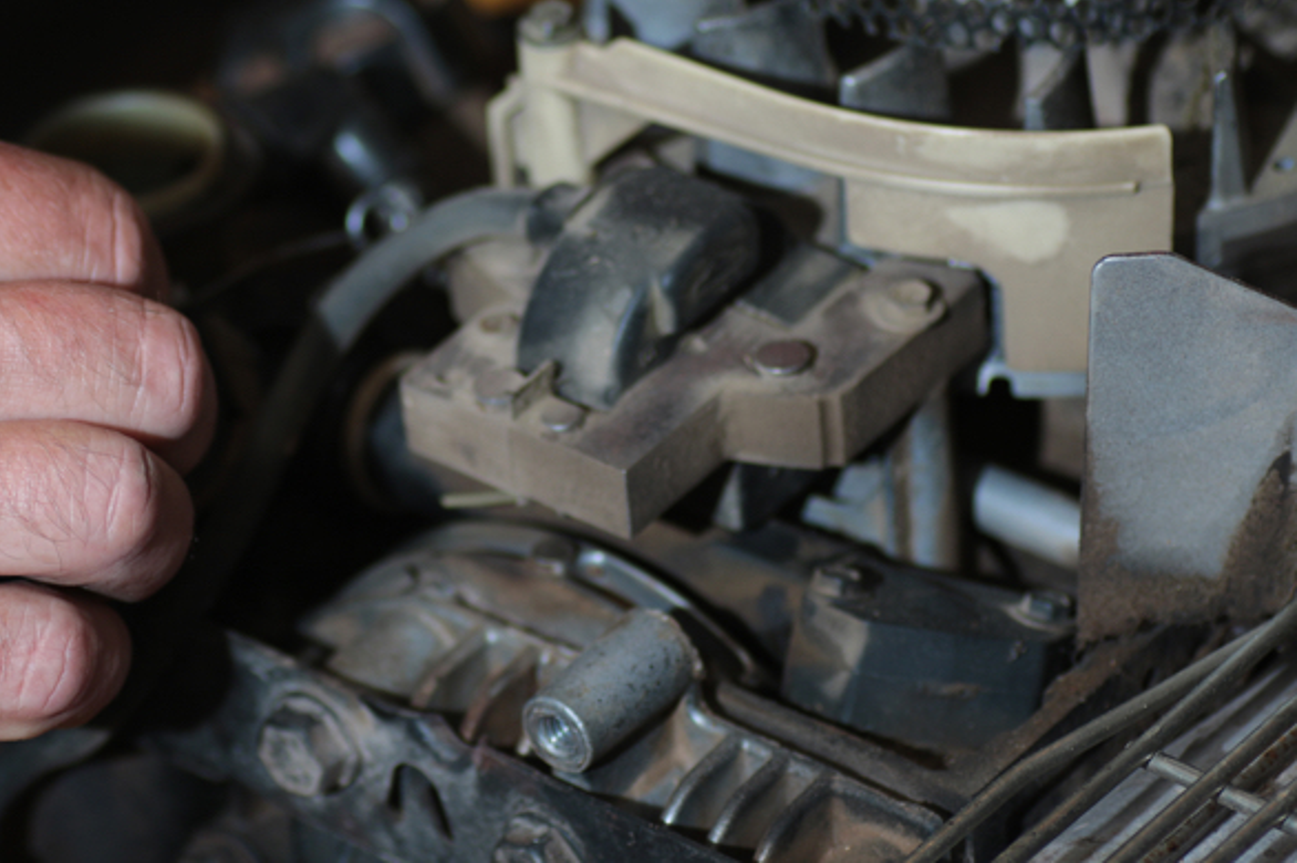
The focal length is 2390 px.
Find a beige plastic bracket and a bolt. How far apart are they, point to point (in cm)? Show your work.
Beige plastic bracket: at (882, 173), depth: about 34.3 cm
Bolt: at (306, 749), depth: about 34.6 cm
Difference in the image plane: about 11.8 cm
Depth difference = 34.6 - 34.3 = 0.3 cm
Total distance = sqrt(difference in the image plane^2 + depth difference^2) = sqrt(11.8^2 + 0.3^2) = 11.8 cm
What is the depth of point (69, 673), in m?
0.317
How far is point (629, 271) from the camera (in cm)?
33.1
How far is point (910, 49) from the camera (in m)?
0.353
